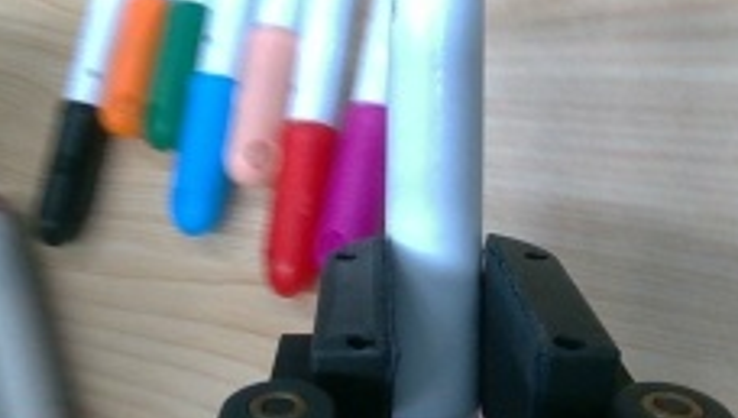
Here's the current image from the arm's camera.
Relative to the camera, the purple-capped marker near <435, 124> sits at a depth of 0.099 metres.
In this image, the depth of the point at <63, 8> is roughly 0.272 metres.
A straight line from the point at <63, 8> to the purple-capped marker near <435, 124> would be 0.222 metres long.
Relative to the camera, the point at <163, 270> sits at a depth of 0.218 metres.
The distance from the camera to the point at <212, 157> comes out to 0.206 metres.
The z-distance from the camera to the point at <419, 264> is 0.097 metres.
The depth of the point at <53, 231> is 0.224 metres.
